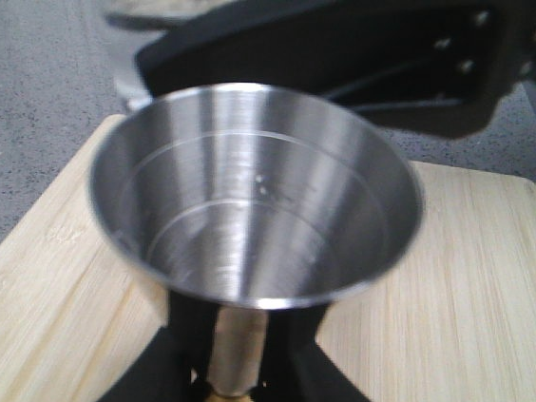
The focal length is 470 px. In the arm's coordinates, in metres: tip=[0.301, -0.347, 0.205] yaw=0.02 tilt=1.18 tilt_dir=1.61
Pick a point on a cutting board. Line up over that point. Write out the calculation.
Cutting board: at (54, 317)
Where the gripper would land: (231, 342)
Gap right in the picture ≈ -0.077 m
Gap up in the picture ≈ 0.054 m
Picture right, in the arm's axes = (cos(yaw), sin(yaw)) = (cos(0.02), sin(0.02)) = (1.000, 0.020)
Picture up, in the arm's axes = (-sin(yaw), cos(yaw)) = (-0.020, 1.000)
Move = gap right × picture right + gap up × picture up = -0.077 × (1.000, 0.020) + 0.054 × (-0.020, 1.000) = (-0.078, 0.052) m
New position = tip + move = (0.301, -0.347) + (-0.078, 0.052) = (0.223, -0.295) m
Distance to move = √((-0.078)² + 0.052²) = 0.094 m
Lined up before the move (within 0.02 m)? 0.094 ≥ 0.02, so no
